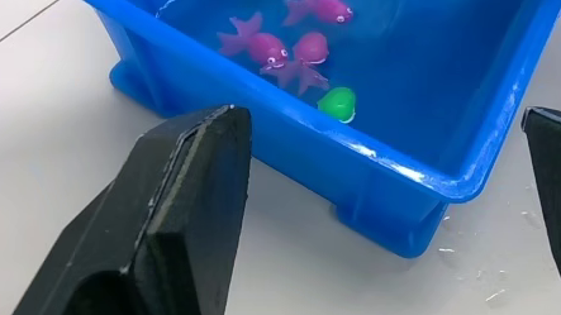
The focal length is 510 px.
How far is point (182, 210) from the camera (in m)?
0.062
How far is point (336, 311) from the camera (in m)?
0.230
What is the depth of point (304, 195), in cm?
25.2
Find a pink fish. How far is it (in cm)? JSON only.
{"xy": [328, 9], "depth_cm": 29.1}
